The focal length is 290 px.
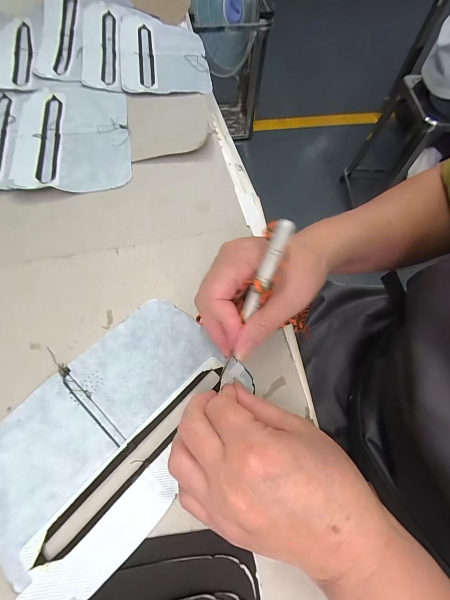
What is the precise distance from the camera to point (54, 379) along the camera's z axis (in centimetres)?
23.6

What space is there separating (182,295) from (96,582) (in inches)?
8.00

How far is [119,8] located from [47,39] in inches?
5.28

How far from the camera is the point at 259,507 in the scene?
0.151m

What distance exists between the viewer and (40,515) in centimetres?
19.8

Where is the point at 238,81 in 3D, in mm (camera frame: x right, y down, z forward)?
(70, -1148, 1512)

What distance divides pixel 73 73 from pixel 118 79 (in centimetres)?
6.6

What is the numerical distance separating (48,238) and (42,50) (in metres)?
0.362

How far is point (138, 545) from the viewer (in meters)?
0.191

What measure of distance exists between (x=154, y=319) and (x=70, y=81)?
0.396m

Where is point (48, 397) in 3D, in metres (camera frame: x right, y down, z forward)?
(-0.138, 0.077, 0.231)

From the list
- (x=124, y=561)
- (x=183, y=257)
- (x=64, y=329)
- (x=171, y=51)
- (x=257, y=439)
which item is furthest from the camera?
(x=171, y=51)

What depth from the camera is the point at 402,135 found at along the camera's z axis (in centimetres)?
131.4

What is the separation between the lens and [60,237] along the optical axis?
298 millimetres

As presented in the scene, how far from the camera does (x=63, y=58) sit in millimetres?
446

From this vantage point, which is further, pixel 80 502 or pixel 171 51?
pixel 171 51

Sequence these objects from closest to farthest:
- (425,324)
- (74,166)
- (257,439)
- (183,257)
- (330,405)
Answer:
(257,439) < (425,324) < (183,257) < (74,166) < (330,405)

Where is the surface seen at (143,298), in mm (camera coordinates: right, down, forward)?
(-76, -1, 274)

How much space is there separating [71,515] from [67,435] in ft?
0.169

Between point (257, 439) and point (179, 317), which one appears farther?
point (179, 317)

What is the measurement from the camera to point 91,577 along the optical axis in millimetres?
182

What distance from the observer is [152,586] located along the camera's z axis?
0.181 metres

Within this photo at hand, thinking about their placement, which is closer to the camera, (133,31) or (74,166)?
(74,166)
